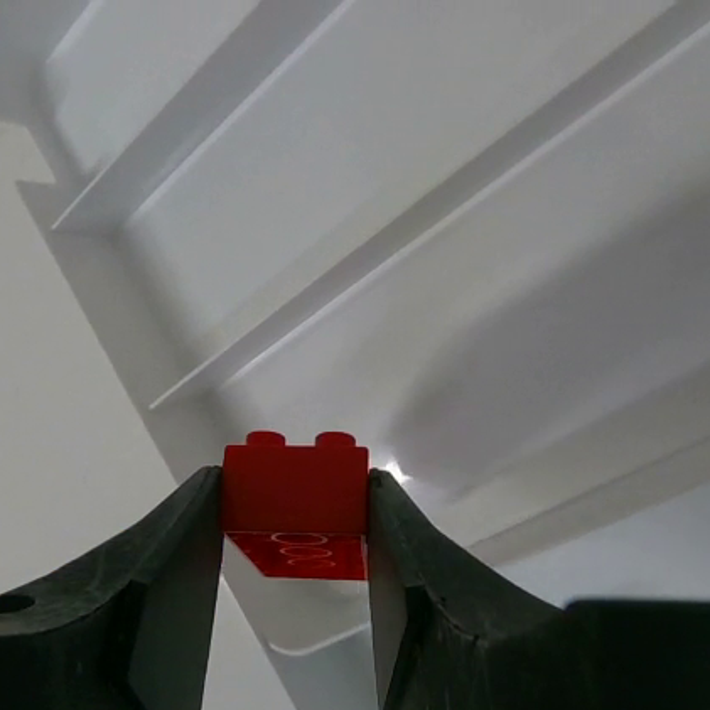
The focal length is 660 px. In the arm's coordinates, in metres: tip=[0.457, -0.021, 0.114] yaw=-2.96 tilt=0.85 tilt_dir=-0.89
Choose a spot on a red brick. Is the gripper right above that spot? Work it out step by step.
Red brick: pixel (295, 506)
Where the gripper would land: (294, 484)
Gap right in the picture ≈ 0.005 m
Gap up in the picture ≈ -0.002 m
Picture right, in the arm's axes = (cos(yaw), sin(yaw)) = (cos(-2.96), sin(-2.96)) = (-0.984, -0.181)
Picture up, in the arm's axes = (-sin(yaw), cos(yaw)) = (0.181, -0.984)
Move = gap right × picture right + gap up × picture up = 0.005 × (-0.984, -0.181) + (-0.002) × (0.181, -0.984) = (-0.005, 0.001) m
Target = tip + move = (0.457, -0.021) + (-0.005, 0.001) = (0.452, -0.020) m
Distance to move = √((-0.005)² + 0.001²) = 0.005 m
Lined up (within 0.02 m)? 0.005 < 0.02, so yes
